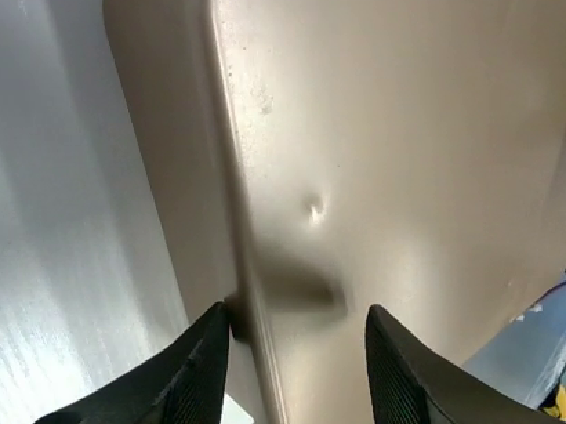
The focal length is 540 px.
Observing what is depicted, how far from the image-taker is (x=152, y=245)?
18.0 centimetres

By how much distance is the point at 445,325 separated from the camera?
199 millimetres

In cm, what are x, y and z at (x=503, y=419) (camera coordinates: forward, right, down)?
(6.8, 2.9, 2.7)

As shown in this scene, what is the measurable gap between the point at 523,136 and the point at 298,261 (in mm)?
100

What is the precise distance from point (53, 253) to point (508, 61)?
146 millimetres

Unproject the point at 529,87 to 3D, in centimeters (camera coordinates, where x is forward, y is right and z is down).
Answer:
(17.6, 8.1, -4.1)

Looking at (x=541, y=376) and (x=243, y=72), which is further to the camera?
(x=541, y=376)

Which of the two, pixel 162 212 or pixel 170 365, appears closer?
pixel 170 365

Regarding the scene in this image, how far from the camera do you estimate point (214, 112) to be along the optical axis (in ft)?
0.368

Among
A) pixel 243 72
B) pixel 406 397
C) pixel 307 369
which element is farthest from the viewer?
pixel 307 369

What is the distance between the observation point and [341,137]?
5.28 inches

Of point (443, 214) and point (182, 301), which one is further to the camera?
point (182, 301)

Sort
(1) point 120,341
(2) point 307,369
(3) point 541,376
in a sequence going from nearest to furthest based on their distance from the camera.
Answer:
1. (2) point 307,369
2. (1) point 120,341
3. (3) point 541,376

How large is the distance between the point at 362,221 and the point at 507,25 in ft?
0.236

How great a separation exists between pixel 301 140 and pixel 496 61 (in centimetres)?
7.4

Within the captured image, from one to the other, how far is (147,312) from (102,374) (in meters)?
0.026

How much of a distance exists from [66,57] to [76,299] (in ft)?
0.236

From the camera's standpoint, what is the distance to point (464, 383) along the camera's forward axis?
3.40 inches

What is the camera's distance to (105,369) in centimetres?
18.8

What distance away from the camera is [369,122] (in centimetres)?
13.8

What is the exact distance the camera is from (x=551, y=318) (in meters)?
0.685

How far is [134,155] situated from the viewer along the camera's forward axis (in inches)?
6.41

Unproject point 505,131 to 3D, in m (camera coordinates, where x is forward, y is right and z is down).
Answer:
(0.178, 0.074, -0.026)
